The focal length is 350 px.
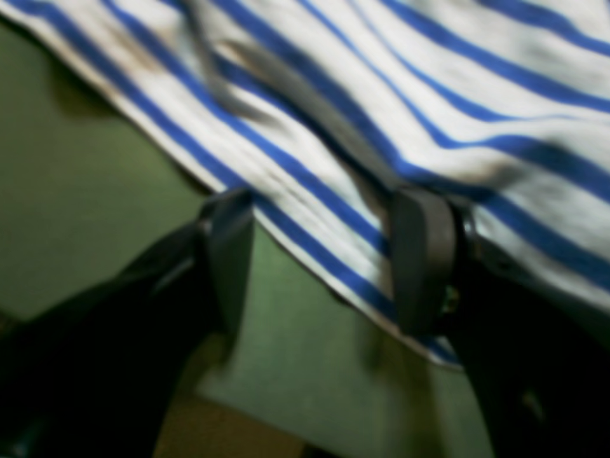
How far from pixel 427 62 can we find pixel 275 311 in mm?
109

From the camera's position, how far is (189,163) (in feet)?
0.405

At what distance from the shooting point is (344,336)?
12.4cm

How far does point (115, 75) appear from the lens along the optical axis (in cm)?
12.5

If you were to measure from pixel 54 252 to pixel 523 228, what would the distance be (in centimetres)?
15.6

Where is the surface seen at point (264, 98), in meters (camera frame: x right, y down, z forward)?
(-0.014, -0.046, 0.123)

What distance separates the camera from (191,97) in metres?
0.126

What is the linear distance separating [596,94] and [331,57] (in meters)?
0.101

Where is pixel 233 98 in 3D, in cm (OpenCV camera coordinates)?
(-2.5, -4.6, 12.3)

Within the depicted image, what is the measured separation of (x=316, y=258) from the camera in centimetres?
12.2

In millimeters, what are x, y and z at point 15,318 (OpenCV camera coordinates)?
(-97, 30, 120)

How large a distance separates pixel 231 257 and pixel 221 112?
0.059 m

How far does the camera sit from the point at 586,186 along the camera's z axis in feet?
0.363

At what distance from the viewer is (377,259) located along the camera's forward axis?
121mm

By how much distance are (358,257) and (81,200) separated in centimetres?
9.9

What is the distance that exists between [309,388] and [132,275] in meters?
0.076

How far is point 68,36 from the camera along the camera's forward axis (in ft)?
0.402

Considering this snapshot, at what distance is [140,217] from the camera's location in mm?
125
